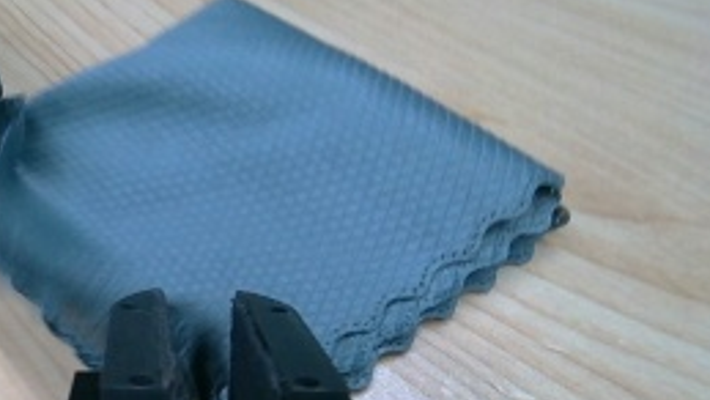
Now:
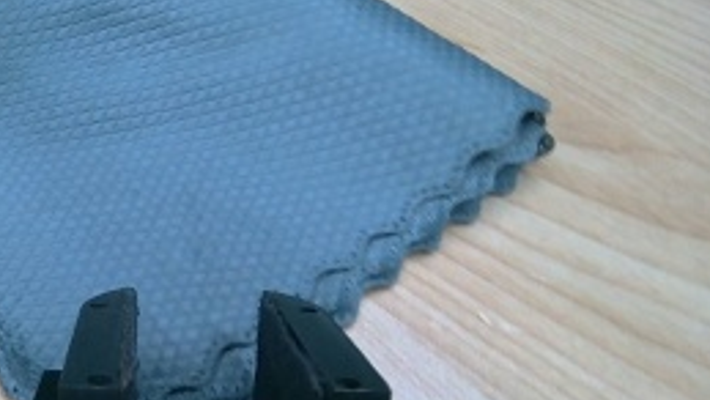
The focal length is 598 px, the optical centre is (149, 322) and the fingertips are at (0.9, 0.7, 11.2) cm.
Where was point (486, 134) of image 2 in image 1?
[503, 204]
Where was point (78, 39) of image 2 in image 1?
[127, 119]
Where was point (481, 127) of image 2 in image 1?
[497, 198]
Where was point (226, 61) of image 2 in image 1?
[258, 137]
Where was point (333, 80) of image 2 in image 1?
[356, 154]
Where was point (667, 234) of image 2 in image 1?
[688, 304]
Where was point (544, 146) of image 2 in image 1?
[559, 218]
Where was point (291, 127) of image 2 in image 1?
[318, 196]
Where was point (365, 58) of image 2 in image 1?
[387, 134]
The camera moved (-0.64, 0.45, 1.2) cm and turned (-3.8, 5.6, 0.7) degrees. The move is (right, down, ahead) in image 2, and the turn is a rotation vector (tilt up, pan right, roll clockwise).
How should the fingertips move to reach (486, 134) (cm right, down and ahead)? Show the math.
In image 1: (503, 204)
Lens distortion: small
With the camera's turn undone = (503, 204) rotated by (3.8, -5.6, -0.7) degrees = (431, 165)
Parallax in x = 431 - 486 = -55 px
Pixels from centre = 431 - 149 = 282 px
Depth = (focal length * move right - pixels from centre * move ahead) / parallax = (598 * (-0.64) - 282 * 1.2) / (-55) = (-382.72 - 338.4) / (-55) = -721.12 / (-55) = 13.1 cm
Right of the camera = (x - centre x) * depth / focal length = (486 - 149) * 13.1 / 598 = 7.4 cm
Down from the camera = (y - centre y) * depth / focal length = (134 - 322) * 13.1 / 598 = -4.1 cm
Offset = (right, down, depth) - fingertips = (7.4, -4.1, 13.1) - (0.9, 0.7, 11.2) = (6.5, -4.8, 1.9) cm
Between the fingers? no
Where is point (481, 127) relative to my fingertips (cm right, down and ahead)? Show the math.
In image 1: (497, 198)
Lens distortion: small
With the camera's turn undone = (497, 198) rotated by (3.8, -5.6, -0.7) degrees = (426, 160)
Parallax in x = 426 - 481 = -55 px
Pixels from centre = 426 - 149 = 277 px
Depth = (focal length * move right - pixels from centre * move ahead) / parallax = (598 * (-0.64) - 277 * 1.2) / (-55) = (-382.72 - 332.4) / (-55) = -715.12 / (-55) = 13.0 cm
Right of the camera = (x - centre x) * depth / focal length = (481 - 149) * 13.0 / 598 = 7.2 cm
Down from the camera = (y - centre y) * depth / focal length = (127 - 322) * 13.0 / 598 = -4.2 cm
Offset = (right, down, depth) - fingertips = (7.2, -4.2, 13.0) - (0.9, 0.7, 11.2) = (6.3, -4.9, 1.8) cm
Between the fingers? no
